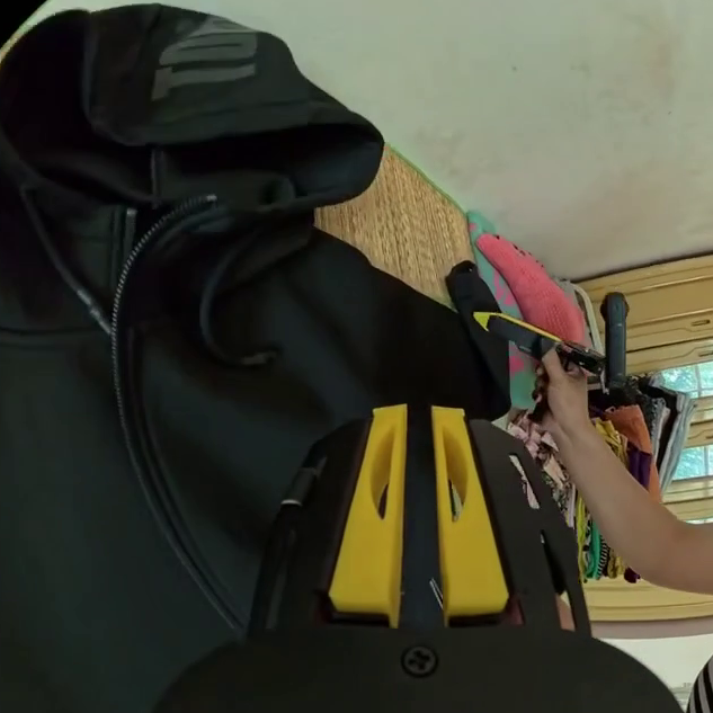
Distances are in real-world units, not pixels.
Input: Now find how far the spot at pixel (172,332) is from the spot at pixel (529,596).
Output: 181 millimetres
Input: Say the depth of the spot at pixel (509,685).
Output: 28 millimetres
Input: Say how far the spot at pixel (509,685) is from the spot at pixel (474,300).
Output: 433 millimetres
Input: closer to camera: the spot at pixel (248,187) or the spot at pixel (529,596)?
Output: the spot at pixel (529,596)
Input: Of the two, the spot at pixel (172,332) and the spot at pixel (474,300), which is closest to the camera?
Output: the spot at pixel (172,332)
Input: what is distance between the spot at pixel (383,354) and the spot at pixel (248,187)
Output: 173 millimetres
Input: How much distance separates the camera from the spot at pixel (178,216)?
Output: 147 millimetres
